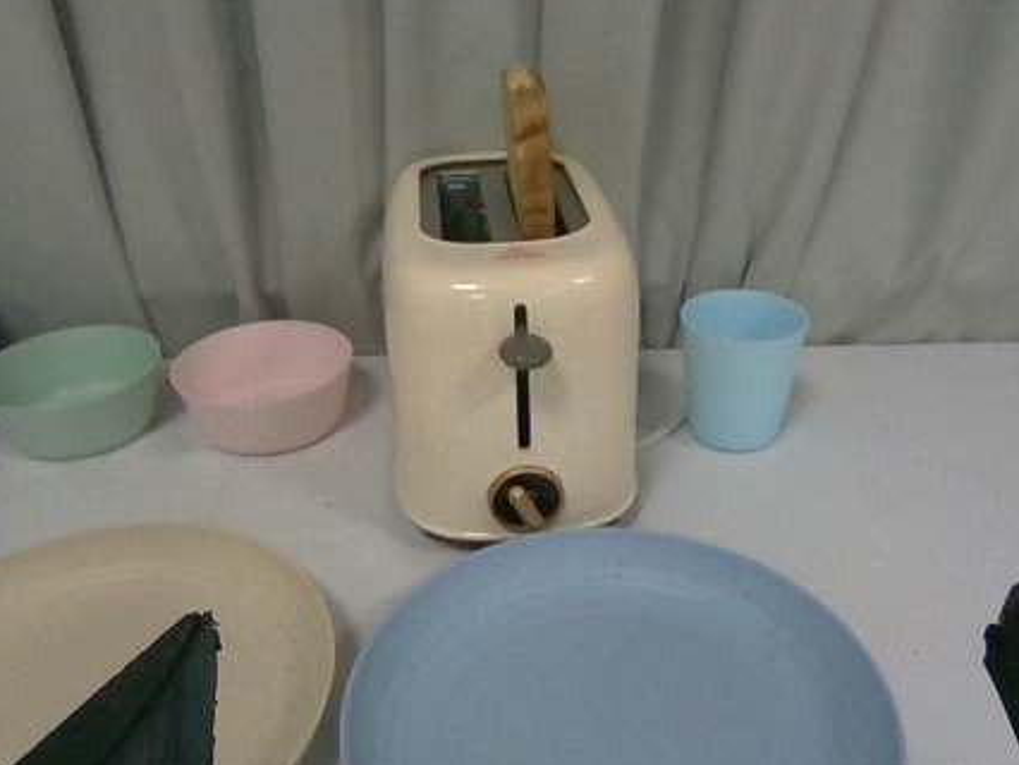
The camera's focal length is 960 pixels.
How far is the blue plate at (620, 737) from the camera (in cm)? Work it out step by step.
Physical size ≈ 21.9 cm
Edge pixels: (345, 748), (905, 748)
Size in pixels = 905 − 345 = 560 px
Depth = focal length × physical size ÷ size in pixels = 960 × 21.9 ÷ 560 = 37.5 cm
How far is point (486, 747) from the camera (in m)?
0.40
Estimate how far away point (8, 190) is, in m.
0.64
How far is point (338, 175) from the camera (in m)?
0.63
